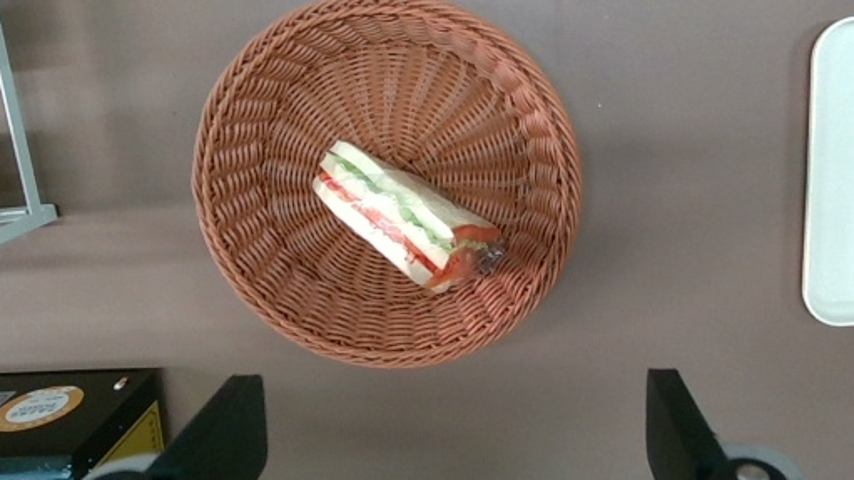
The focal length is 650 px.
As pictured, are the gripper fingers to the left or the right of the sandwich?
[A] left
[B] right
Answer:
[B]
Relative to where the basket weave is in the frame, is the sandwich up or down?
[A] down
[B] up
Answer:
[A]
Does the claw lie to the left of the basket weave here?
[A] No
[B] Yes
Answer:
[A]
